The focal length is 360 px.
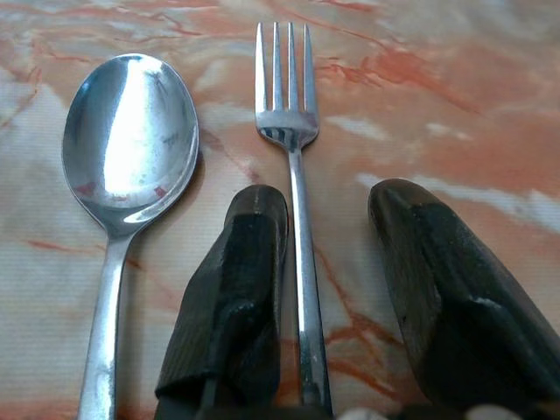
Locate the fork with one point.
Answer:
(294, 130)

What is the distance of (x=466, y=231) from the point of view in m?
0.069
